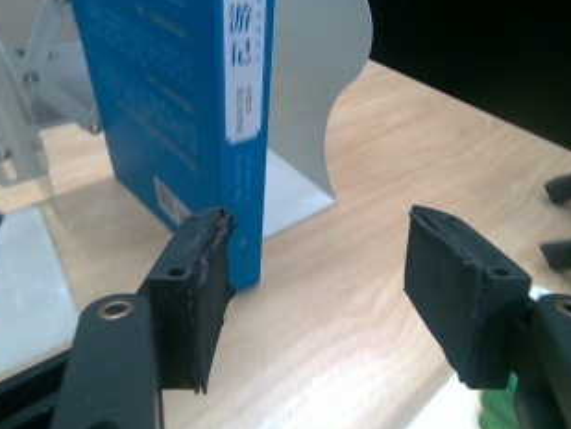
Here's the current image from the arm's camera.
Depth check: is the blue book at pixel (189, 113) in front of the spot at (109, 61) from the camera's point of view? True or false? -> True
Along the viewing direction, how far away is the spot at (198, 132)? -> 20.0 centimeters
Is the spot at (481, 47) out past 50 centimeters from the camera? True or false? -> True
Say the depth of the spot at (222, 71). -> 16.6 centimeters
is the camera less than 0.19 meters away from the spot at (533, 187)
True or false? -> False
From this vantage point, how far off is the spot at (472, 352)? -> 7.5 centimeters
